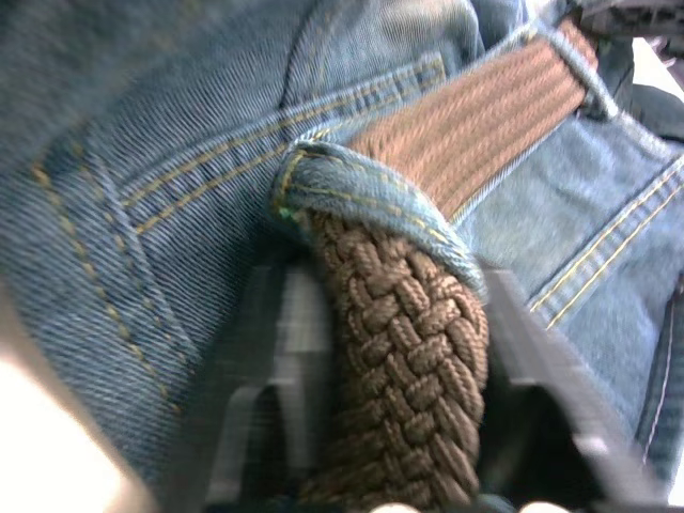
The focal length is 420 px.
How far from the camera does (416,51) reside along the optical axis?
11.3 cm

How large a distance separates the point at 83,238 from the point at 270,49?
52mm

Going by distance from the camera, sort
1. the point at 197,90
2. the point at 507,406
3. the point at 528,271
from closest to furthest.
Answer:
the point at 507,406 < the point at 197,90 < the point at 528,271

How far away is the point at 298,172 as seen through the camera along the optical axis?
71 mm

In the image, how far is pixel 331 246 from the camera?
0.064m

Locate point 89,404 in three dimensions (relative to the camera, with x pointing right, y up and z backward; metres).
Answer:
(-0.040, -0.024, -0.068)

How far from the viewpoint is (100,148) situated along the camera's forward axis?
0.068 meters

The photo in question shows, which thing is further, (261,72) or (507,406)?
(261,72)

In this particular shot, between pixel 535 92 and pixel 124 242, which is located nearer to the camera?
pixel 124 242

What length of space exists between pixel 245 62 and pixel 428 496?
8.1 centimetres

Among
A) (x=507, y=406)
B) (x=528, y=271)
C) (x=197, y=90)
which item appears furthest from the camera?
(x=528, y=271)

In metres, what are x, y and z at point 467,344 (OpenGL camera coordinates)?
(0.017, -0.012, -0.057)

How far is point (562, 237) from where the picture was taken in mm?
116

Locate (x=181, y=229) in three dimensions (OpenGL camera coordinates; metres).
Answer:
(-0.028, 0.005, -0.074)

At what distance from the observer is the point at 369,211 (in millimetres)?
62

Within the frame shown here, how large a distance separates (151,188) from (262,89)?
0.032 m

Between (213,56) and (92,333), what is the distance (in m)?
0.054

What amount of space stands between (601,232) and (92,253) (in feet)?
0.430

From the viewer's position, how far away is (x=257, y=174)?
8.5cm

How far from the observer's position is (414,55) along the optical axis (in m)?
0.113

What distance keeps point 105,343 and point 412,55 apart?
0.099m

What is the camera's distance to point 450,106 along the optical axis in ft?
0.340

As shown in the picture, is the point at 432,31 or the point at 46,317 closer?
the point at 46,317
